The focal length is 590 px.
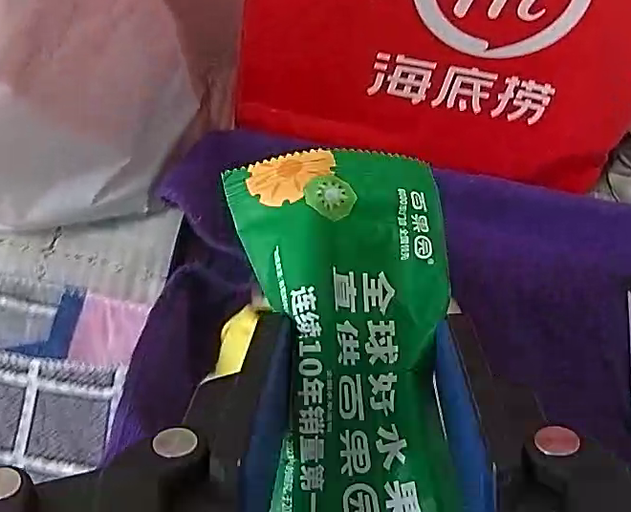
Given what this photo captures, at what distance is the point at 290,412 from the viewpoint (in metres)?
0.11

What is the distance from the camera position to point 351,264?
5.03 inches

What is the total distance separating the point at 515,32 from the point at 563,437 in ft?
0.73

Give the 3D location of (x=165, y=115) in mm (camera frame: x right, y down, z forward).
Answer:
(-77, -70, 287)

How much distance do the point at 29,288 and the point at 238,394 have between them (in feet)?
0.72

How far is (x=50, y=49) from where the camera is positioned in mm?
191

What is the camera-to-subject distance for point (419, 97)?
286 mm

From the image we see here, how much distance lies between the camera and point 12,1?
16.0 centimetres

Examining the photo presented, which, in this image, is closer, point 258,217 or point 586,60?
point 258,217

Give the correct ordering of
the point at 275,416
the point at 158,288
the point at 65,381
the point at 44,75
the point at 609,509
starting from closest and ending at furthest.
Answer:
the point at 609,509 → the point at 275,416 → the point at 44,75 → the point at 65,381 → the point at 158,288

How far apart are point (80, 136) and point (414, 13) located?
0.16m

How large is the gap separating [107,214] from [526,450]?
10.05 inches

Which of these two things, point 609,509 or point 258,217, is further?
point 258,217

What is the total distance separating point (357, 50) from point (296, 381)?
19.4 cm

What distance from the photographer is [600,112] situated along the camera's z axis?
0.940 ft

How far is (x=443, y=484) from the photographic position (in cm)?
10.9

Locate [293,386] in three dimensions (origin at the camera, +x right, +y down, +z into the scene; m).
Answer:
(-0.004, 0.026, 0.116)

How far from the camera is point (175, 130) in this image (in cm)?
29.8

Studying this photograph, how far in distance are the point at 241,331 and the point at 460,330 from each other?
13.5 centimetres

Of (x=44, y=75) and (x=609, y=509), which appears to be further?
(x=44, y=75)

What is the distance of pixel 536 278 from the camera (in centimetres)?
32.6

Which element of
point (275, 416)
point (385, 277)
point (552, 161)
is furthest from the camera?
point (552, 161)

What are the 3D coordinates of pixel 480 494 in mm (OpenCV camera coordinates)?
(23, 35, 78)
